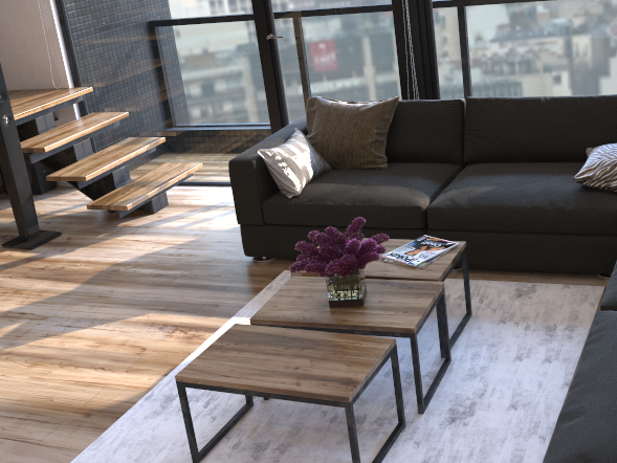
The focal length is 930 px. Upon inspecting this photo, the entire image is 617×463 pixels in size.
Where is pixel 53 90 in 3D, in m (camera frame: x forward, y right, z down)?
(6.66, -1.79, -1.00)

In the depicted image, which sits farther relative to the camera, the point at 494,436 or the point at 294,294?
the point at 294,294

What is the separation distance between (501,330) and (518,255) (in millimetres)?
578

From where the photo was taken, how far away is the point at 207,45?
6161 millimetres

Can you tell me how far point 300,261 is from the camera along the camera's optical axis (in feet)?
11.5

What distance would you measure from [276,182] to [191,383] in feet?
6.34

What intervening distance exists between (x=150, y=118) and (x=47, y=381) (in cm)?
290

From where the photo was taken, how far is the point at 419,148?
16.8 feet

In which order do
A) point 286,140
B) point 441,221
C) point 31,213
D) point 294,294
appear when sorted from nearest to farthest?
point 294,294 < point 441,221 < point 286,140 < point 31,213

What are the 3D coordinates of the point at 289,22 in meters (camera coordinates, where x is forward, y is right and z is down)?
(5.87, -0.12, -1.32)

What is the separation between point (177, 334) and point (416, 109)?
1.85m

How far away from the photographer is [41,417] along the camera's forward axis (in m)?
3.77

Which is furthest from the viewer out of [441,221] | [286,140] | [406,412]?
[286,140]

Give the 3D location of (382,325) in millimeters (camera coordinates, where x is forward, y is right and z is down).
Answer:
(3310, 266, 335)

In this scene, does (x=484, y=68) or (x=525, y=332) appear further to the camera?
(x=484, y=68)

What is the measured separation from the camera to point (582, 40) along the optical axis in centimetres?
514

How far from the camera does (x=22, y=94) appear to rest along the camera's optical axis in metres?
6.66

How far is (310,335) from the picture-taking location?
331 cm

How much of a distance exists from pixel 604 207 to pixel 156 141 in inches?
131

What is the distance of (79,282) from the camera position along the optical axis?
5.13 metres

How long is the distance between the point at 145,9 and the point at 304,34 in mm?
1166

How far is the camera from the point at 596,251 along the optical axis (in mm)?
4176

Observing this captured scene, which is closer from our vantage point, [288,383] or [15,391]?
[288,383]
